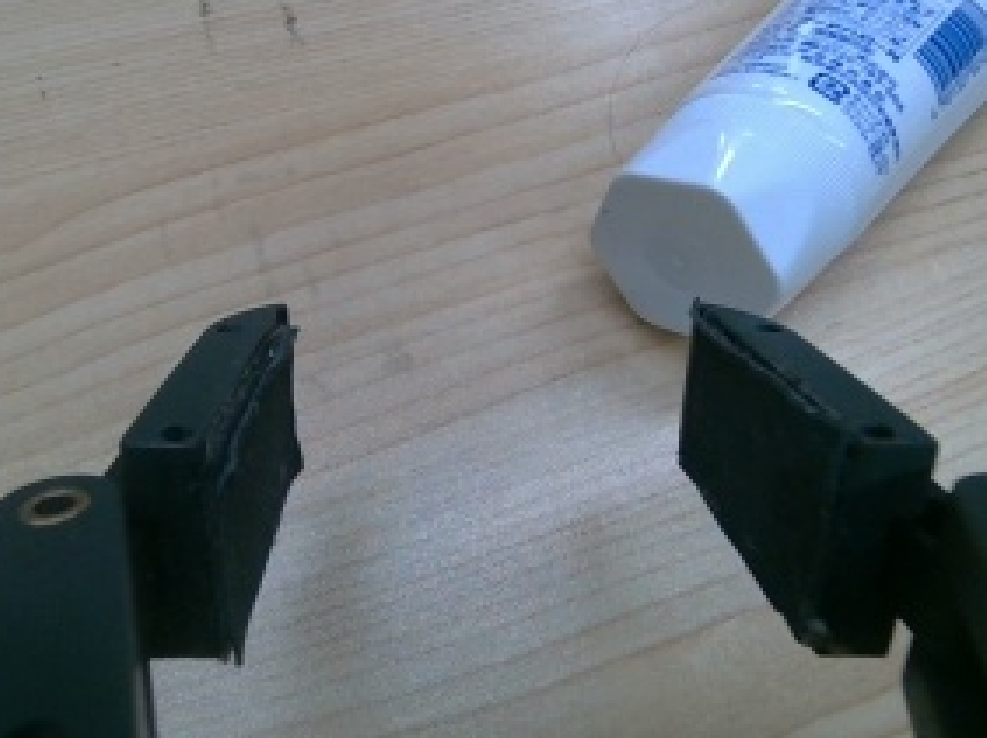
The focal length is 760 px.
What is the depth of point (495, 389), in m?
0.145
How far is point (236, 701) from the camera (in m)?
0.120
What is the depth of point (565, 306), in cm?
15.4
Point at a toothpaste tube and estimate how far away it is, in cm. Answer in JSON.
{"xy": [845, 92], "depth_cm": 12.9}
